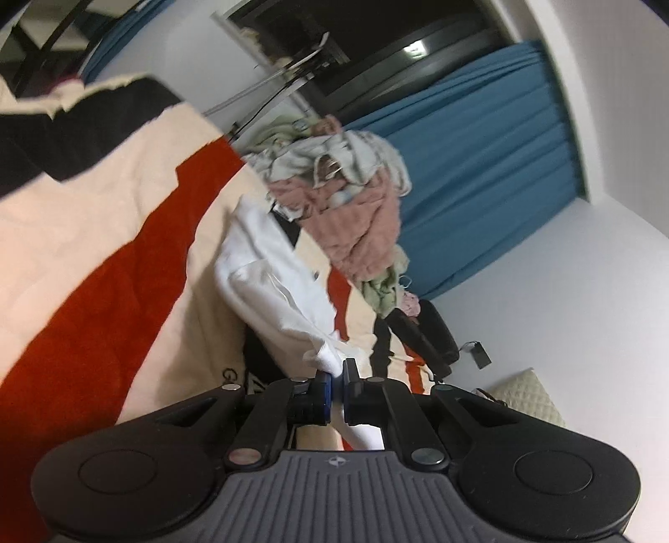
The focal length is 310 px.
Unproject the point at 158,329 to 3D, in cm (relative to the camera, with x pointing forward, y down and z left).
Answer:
(23.8, 3.2, 15.7)

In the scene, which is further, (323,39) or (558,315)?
(558,315)

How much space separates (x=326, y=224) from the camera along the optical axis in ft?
3.98

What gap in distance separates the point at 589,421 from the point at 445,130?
184.7 cm

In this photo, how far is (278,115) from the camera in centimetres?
140.5

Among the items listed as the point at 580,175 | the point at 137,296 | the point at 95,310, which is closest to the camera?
the point at 95,310

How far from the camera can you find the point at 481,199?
6.309 feet

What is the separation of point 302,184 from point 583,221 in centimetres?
219.1

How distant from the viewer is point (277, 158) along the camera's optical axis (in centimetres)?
121.8

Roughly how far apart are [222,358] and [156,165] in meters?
0.27

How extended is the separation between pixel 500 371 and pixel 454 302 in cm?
71.0

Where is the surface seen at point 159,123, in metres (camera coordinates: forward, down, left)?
(0.382, -0.271, 0.285)

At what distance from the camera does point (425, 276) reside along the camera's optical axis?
89.03 inches

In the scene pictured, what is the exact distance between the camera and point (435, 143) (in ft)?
5.46

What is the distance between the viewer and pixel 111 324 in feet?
0.65

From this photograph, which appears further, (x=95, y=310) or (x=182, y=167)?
(x=182, y=167)

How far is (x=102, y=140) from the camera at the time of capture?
0.25 meters

